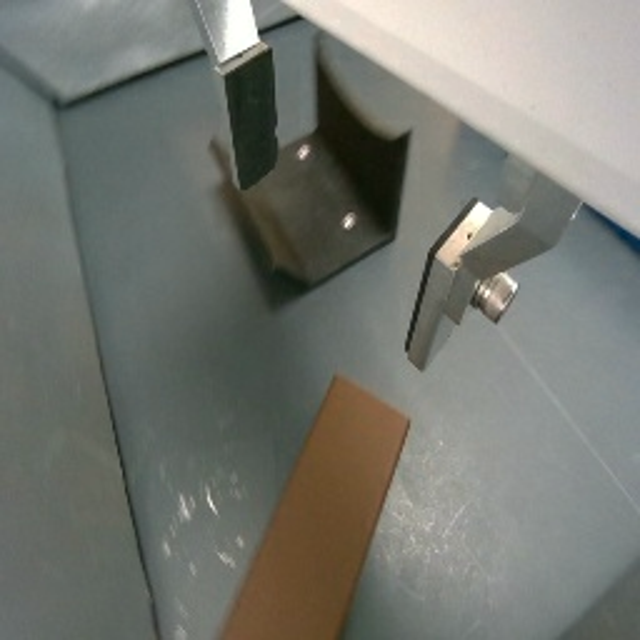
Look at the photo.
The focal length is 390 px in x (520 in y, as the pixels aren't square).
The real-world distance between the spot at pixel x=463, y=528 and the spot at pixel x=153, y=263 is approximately 259 mm.
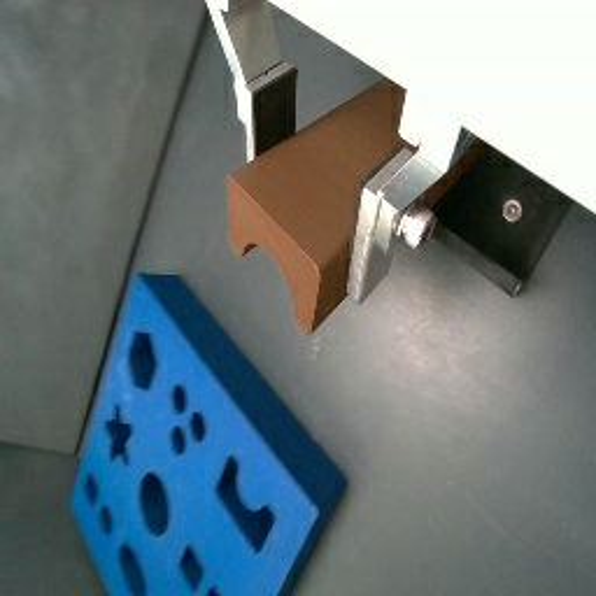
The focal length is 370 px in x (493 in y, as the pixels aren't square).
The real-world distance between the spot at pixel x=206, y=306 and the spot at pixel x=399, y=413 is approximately 197 mm.
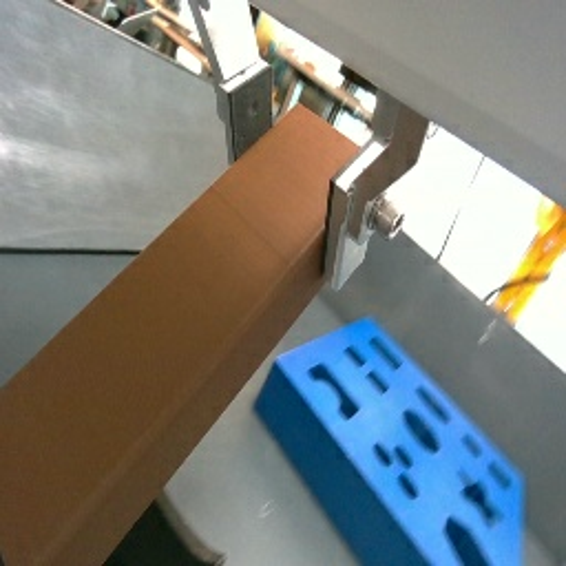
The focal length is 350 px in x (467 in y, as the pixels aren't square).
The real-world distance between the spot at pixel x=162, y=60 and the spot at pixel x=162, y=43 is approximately 2707 mm.
